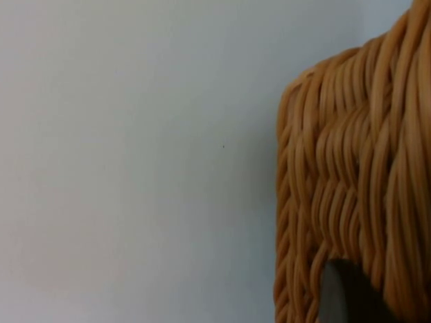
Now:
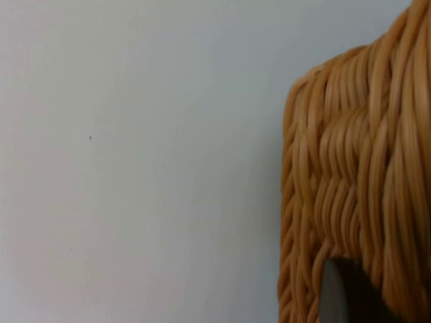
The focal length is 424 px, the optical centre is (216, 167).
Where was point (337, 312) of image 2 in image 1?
on the gripper
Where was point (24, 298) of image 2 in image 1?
out of view
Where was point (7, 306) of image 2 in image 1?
out of view
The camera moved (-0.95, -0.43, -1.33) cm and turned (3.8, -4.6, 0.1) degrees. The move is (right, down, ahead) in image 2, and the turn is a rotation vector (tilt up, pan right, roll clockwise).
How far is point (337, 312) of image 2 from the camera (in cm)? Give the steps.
Match in image 1: it moves with the camera, so can't triangulate
Estimated depth: about 9.6 cm
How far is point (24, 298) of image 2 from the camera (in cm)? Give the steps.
Match in image 1: out of view, so can't triangulate
Estimated depth: about 18.5 cm
